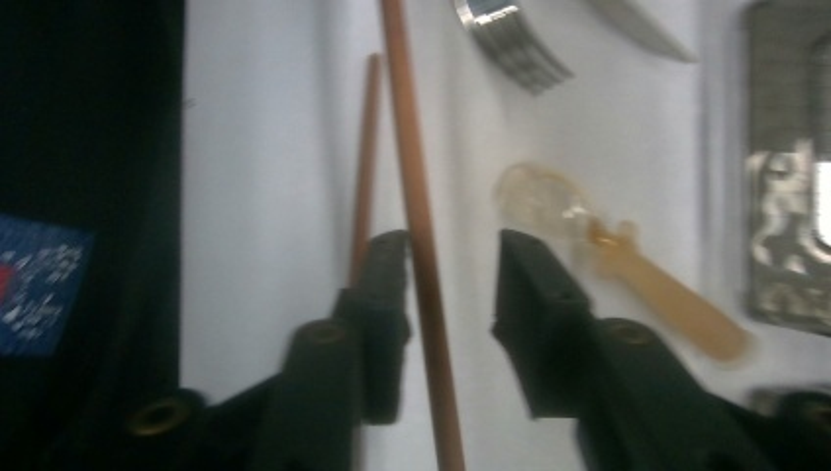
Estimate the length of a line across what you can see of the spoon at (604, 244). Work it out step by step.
True size ≈ 13.2 cm
Endpoints: (504, 175), (749, 344)
Size in pixels = sqrt((749 - 504)^2 + (344 - 175)^2) = 298 px
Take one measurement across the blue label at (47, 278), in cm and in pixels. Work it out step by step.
True size ≈ 5.2 cm
Endpoints: (47, 224), (47, 356)
Size in pixels = 356 - 224 = 132 px
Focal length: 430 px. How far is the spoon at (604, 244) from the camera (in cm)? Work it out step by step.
Distance from the camera = focal length * true size / size in pixels = 430 * 13.2 / 298 = 19.0 cm
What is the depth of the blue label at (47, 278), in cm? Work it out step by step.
Distance from the camera = focal length * true size / size in pixels = 430 * 5.2 / 132 = 16.9 cm
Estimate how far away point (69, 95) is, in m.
0.163
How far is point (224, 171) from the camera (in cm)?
15.7
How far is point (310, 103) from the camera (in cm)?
16.2
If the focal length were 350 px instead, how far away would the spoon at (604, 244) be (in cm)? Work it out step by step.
Distance from the camera = focal length * true size / size in pixels = 350 * 13.2 / 298 = 15.5 cm
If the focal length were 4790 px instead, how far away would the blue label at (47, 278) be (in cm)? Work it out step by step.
Distance from the camera = focal length * true size / size in pixels = 4790 * 5.2 / 132 = 188.7 cm
